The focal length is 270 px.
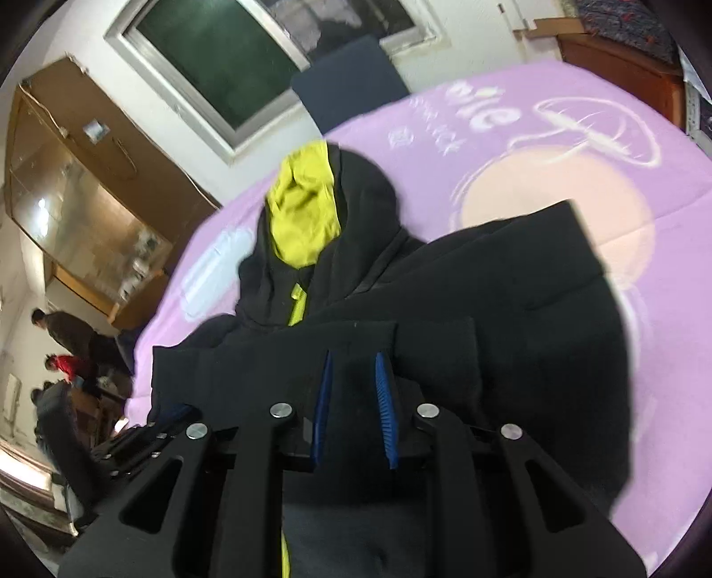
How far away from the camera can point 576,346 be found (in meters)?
0.09

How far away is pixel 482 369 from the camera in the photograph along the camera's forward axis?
110mm

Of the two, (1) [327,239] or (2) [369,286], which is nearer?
(2) [369,286]

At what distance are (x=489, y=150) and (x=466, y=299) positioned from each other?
0.17m

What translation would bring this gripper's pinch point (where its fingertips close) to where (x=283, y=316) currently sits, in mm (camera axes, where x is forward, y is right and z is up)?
(77, -55, 18)

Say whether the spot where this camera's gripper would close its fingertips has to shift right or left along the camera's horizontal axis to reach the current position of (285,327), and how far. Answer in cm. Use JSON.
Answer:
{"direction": "left", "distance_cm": 5.1}

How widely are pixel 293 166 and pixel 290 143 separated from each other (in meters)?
0.93

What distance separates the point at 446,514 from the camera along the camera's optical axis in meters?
0.04

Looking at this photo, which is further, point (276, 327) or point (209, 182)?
point (209, 182)

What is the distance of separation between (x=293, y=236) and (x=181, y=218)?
3.768 ft

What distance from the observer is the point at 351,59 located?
72.9cm

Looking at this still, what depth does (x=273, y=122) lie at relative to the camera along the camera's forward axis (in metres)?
1.00

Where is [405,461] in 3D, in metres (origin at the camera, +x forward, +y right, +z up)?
(0.062, 0.014, -0.045)

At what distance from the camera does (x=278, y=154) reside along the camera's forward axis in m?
1.11

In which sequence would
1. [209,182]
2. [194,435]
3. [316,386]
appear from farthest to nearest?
1. [209,182]
2. [316,386]
3. [194,435]

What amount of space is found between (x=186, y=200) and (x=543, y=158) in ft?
4.55

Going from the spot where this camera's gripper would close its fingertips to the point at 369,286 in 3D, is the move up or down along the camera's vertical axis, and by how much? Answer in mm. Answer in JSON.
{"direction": "up", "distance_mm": 40}

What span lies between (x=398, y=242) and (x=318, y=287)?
6.7cm

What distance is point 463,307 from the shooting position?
12.7 centimetres

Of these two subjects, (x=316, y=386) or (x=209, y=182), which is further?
(x=209, y=182)

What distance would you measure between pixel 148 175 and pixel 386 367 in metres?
1.37

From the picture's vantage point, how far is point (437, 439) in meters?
0.06

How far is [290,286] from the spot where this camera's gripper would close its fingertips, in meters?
0.11

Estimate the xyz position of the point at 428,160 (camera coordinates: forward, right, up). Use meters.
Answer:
(0.241, 0.074, 0.130)

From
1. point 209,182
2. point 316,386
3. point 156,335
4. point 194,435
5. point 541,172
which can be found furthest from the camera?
point 209,182

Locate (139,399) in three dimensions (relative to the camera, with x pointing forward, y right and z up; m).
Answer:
(0.310, -0.337, -0.169)

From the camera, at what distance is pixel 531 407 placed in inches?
3.55
